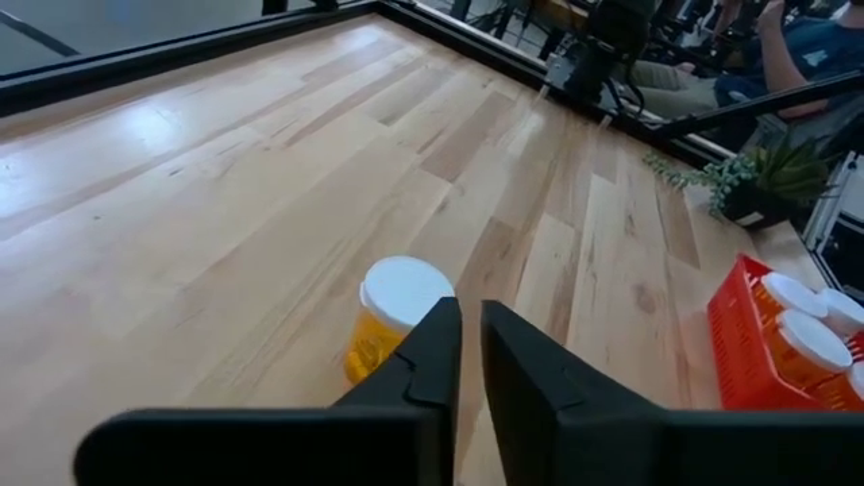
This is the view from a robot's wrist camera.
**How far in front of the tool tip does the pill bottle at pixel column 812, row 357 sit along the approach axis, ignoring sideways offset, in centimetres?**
14.3 cm

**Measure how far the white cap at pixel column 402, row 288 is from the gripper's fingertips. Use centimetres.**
9.9 cm

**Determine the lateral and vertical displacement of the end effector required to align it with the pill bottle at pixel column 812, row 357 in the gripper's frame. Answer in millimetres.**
233 mm to the right, 107 mm down

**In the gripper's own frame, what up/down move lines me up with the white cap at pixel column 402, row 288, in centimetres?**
3.3 cm down

